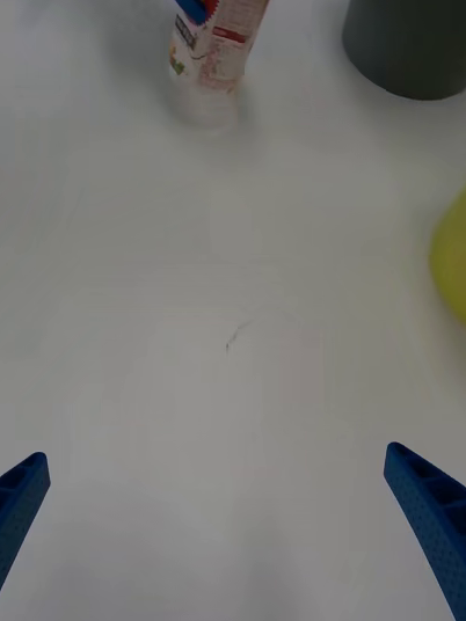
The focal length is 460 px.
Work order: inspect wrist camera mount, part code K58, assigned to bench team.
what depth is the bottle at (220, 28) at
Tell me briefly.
Close to 33.3 cm.
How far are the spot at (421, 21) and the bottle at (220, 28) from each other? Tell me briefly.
Somewhere around 20.2 cm.
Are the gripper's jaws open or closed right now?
Open
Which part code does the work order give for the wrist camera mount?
K58
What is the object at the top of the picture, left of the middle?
A small bottle with a printed label
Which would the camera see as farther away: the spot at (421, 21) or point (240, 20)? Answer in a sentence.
My answer is the spot at (421, 21).
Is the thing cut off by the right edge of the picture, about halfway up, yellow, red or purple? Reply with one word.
Yellow
